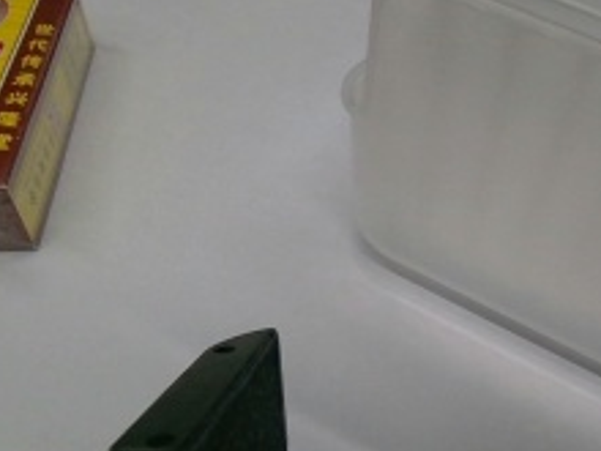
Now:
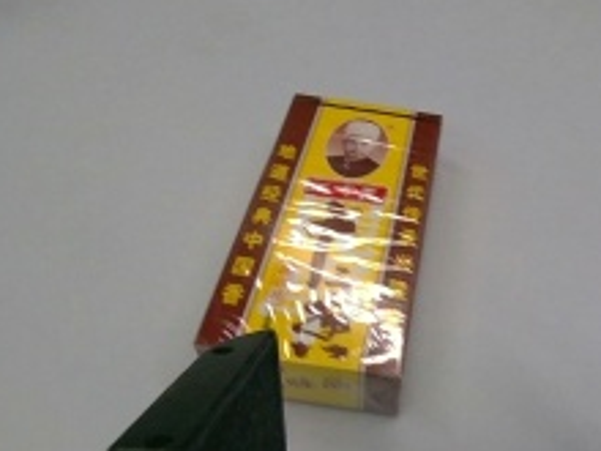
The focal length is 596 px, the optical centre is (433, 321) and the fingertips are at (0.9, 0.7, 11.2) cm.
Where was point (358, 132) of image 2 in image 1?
out of view
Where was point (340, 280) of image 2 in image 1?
out of view
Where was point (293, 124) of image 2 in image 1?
out of view
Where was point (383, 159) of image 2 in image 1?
[2, 21]
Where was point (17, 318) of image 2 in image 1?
out of view
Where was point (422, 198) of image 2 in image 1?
[45, 49]
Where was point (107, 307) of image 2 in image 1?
out of view
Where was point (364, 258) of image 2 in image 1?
out of view
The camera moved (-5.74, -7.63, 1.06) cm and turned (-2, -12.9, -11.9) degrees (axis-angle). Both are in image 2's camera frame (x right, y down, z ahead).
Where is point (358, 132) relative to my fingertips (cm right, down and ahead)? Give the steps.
Match in image 1: out of view, so can't triangulate
Estimated depth ≈ 22.0 cm
Right of the camera = (x − centre x) × depth / focal length = (358 − 433) × 22.0 / 596 = -2.8 cm
Down from the camera = (y − centre y) × depth / focal length = (132 − 321) × 22.0 / 596 = -7.0 cm
From the fingertips = (right, down, depth) − fingertips = (-2.8, -7.0, 22.0) − (0.9, 0.7, 11.2) = (-3.7, -7.7, 10.8) cm
Between the fingers? no
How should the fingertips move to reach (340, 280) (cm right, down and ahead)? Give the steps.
Match in image 1: out of view, so can't triangulate
Estimated depth ≈ 18.1 cm
Right of the camera = (x − centre x) × depth / focal length = (340 − 433) × 18.1 / 596 = -2.8 cm
Down from the camera = (y − centre y) × depth / focal length = (280 − 321) × 18.1 / 596 = -1.2 cm
From the fingertips = (right, down, depth) − fingertips = (-2.8, -1.2, 18.1) − (0.9, 0.7, 11.2) = (-3.7, -1.9, 6.9) cm
Between the fingers? no
